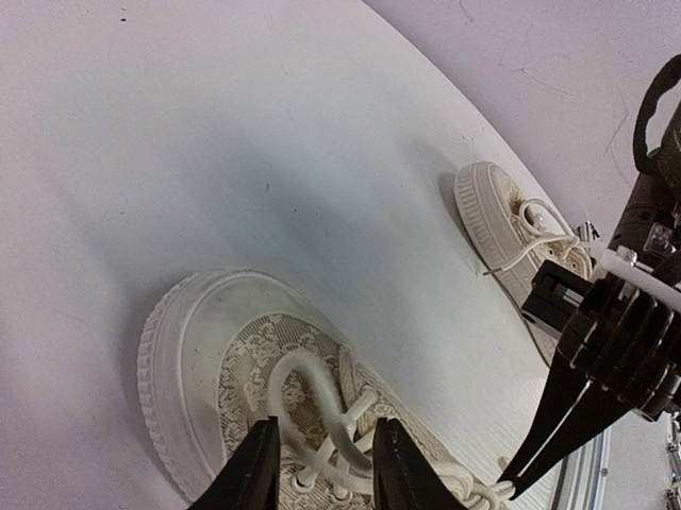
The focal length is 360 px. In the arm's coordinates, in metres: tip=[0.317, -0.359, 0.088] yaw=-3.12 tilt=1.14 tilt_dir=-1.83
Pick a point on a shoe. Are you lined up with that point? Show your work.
Shoe: pixel (504, 222)
Where the gripper would land if it went straight down: (285, 438)
Gap right in the image ≈ 0.206 m
Gap up in the image ≈ 0.187 m
Image right, in the arm's axes = (cos(yaw), sin(yaw)) = (cos(-3.12), sin(-3.12)) = (-1.000, -0.022)
Image up, in the arm's axes = (-sin(yaw), cos(yaw)) = (0.022, -1.000)
Move = gap right × image right + gap up × image up = 0.206 × (-1.000, -0.022) + 0.187 × (0.022, -1.000) = (-0.202, -0.192) m
New position = tip + move = (0.317, -0.359) + (-0.202, -0.192) = (0.115, -0.551) m
Distance to move = √((-0.202)² + (-0.192)²) = 0.279 m
Lined up (within 0.02 m)? 0.279 ≥ 0.02, so no
